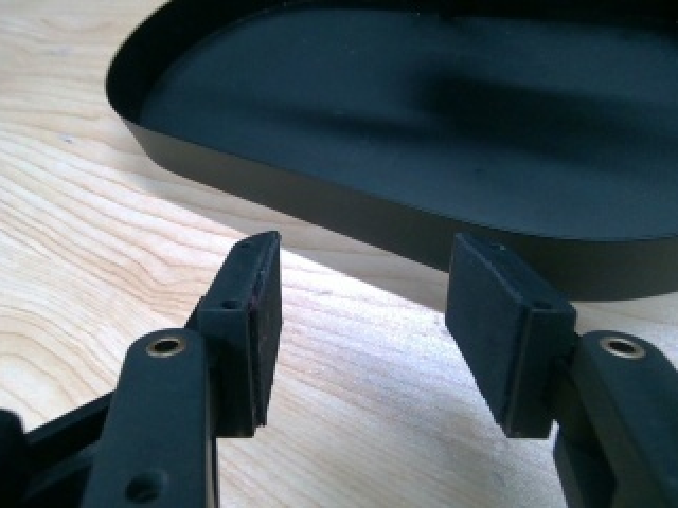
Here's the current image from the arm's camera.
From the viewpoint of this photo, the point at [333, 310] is 15.3 cm away.
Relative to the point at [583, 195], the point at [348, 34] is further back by 9.3 cm.
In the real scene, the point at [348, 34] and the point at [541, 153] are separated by 13.2 cm, point to point.
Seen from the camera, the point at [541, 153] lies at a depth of 16.8 cm.
